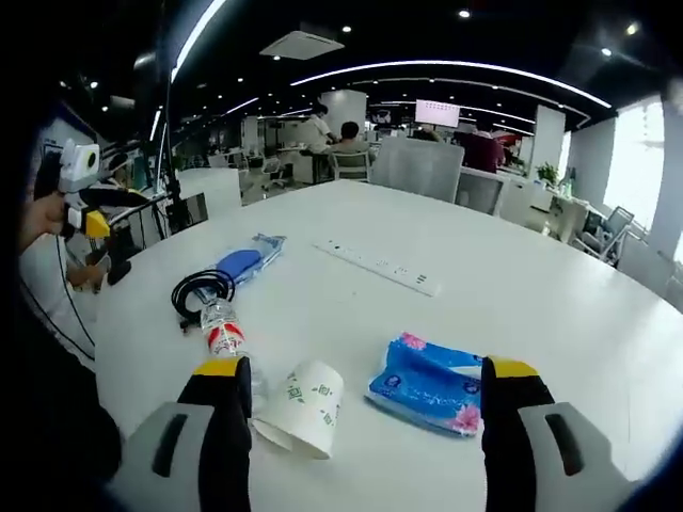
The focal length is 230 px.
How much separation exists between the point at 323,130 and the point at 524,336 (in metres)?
3.801

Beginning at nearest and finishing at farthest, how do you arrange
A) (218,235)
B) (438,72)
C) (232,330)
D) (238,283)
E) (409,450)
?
(409,450)
(232,330)
(238,283)
(218,235)
(438,72)

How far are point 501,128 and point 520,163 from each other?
3.663 feet

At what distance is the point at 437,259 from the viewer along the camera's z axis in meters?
0.481

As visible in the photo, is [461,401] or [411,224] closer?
[461,401]

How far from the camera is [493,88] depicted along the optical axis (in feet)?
10.419

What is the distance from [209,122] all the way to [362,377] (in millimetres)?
6351

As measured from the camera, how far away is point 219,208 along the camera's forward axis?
1894 mm

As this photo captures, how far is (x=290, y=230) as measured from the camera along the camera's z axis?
58.5cm

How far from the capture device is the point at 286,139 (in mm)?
4764

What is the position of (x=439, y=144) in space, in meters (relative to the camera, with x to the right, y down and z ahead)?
(0.382, -0.568, 0.966)

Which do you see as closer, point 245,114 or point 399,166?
point 399,166

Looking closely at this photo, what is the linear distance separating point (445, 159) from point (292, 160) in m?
4.098

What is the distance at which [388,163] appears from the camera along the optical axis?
113.2 cm

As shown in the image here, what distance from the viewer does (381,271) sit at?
0.435 m

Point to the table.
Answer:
(556, 288)

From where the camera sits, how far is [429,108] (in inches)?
96.65

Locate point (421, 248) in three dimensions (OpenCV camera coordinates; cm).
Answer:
(14.1, -2.9, 52.2)
